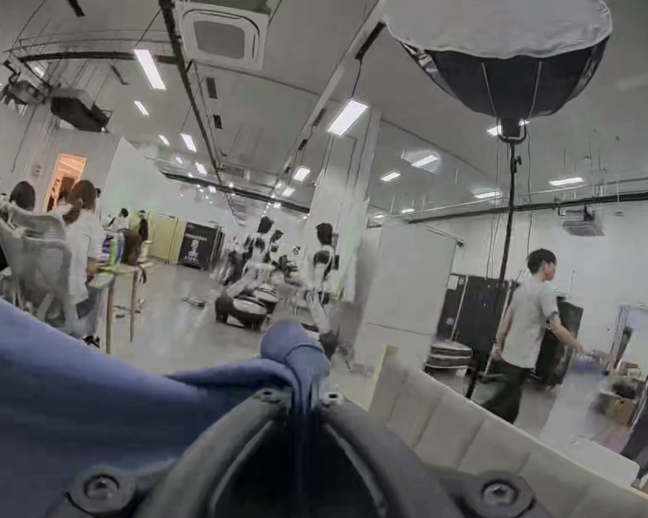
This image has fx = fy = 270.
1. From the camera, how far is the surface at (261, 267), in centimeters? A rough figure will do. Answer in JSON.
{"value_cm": 351}
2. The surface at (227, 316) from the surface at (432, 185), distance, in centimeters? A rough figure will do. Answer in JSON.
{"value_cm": 642}
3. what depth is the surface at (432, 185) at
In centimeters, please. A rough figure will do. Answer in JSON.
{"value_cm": 720}
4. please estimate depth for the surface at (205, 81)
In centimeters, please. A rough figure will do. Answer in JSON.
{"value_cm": 543}
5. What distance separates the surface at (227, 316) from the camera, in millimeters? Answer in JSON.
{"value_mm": 3432}
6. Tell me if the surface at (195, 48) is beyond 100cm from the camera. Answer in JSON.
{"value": true}
